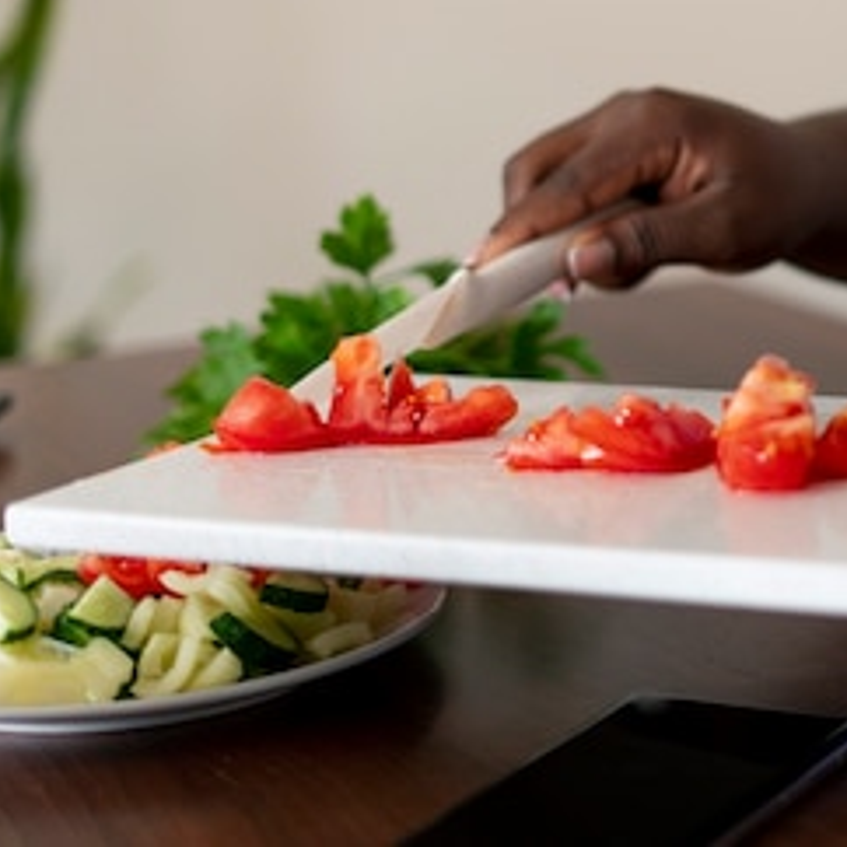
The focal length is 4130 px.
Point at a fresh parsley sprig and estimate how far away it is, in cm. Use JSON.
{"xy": [362, 313], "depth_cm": 159.2}
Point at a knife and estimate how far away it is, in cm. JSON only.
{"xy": [460, 302], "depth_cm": 153.8}
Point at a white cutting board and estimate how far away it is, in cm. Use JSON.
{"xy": [628, 519], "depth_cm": 125.1}
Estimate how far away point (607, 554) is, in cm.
121.0
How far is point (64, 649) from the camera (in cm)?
136.3
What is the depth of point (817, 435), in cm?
131.1
